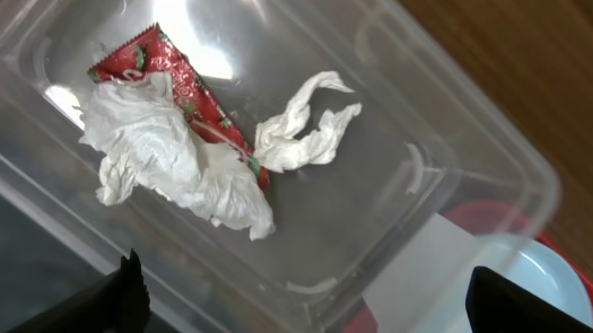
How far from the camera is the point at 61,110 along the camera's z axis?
0.26 meters

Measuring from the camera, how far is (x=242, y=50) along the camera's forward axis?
0.27m

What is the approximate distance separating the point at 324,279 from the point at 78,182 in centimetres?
19.4

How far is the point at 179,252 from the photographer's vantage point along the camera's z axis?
0.28 m

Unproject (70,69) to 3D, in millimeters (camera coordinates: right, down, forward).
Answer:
(-158, -68, 257)

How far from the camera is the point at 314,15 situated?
0.26 m

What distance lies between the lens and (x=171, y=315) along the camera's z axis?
0.28 m

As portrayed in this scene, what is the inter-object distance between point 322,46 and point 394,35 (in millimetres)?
76

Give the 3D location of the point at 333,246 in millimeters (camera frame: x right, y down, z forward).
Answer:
(29, 62, 285)

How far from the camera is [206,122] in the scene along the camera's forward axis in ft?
0.83

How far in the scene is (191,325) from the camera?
283mm

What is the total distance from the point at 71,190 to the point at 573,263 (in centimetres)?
40.5

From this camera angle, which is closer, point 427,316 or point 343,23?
point 427,316

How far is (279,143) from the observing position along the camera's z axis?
0.828ft

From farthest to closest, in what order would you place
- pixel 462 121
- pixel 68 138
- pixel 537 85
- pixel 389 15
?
pixel 537 85
pixel 68 138
pixel 462 121
pixel 389 15

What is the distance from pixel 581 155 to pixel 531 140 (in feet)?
0.16

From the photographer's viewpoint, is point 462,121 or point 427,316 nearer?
point 427,316

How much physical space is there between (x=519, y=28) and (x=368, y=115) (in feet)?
0.47

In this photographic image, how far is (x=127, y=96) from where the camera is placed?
0.709 ft

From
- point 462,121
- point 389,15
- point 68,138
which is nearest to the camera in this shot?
point 389,15

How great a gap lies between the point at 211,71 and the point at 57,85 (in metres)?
0.11

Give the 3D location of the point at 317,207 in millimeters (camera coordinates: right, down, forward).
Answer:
(17, 31, 281)
